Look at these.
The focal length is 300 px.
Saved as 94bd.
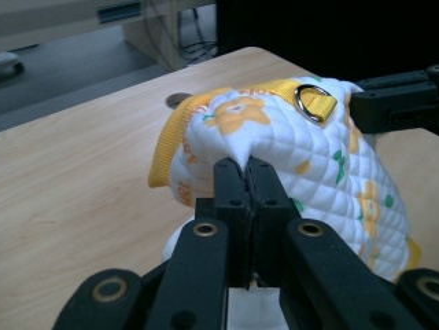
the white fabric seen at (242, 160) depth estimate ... 10.6 cm.
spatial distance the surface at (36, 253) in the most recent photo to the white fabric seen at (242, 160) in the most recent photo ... 26.0 cm.
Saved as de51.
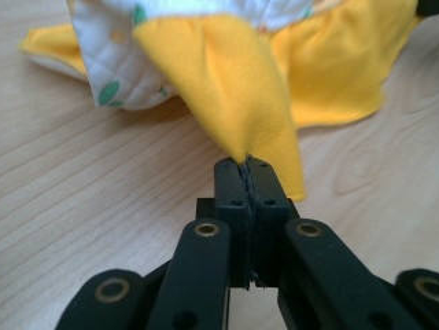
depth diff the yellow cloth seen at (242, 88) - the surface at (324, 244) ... 4.0 cm.
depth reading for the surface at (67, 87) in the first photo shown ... 146.7 cm.
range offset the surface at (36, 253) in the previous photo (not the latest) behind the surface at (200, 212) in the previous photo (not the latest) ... 18.4 cm.
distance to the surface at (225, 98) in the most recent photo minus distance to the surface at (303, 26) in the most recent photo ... -7.0 cm.
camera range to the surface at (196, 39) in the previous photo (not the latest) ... 178.1 cm.
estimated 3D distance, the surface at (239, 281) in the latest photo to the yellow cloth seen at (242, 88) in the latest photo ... 6.5 cm.
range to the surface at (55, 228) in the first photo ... 29.2 cm.
